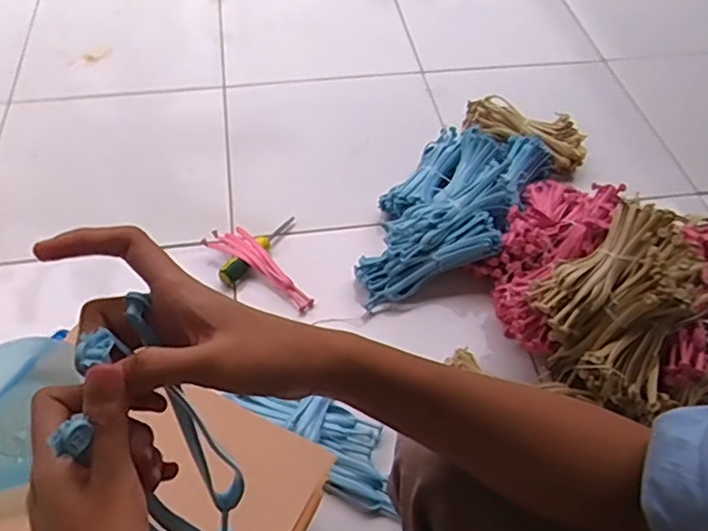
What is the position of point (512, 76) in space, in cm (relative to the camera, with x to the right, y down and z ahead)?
(31.2, -37.2, 121.6)

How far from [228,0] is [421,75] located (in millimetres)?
523

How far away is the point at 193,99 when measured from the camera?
1.179m

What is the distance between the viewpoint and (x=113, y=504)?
9.89 inches

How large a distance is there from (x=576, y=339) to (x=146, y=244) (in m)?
0.592

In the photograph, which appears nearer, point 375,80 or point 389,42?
point 375,80

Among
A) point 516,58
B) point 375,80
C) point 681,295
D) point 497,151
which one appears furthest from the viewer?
point 516,58

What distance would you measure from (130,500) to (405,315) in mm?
642

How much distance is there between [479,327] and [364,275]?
19.2 cm

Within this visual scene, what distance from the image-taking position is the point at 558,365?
2.517 ft

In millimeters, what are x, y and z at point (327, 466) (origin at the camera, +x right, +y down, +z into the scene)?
(-21, 161, 498)

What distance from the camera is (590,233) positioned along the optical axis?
77.6 centimetres

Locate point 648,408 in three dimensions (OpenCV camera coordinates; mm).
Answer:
(348, 169, 732)

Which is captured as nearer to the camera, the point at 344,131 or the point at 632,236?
the point at 632,236

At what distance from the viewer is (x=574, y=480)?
12.86 inches

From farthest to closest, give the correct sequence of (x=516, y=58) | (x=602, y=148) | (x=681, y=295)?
(x=516, y=58), (x=602, y=148), (x=681, y=295)

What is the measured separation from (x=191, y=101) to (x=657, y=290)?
34.58 inches

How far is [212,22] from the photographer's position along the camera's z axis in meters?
1.306

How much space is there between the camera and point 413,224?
87.1 cm

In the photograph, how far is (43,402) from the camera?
288mm

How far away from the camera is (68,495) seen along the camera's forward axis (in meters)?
0.249

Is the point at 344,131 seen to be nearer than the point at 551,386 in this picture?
No

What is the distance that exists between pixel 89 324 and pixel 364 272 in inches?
23.75
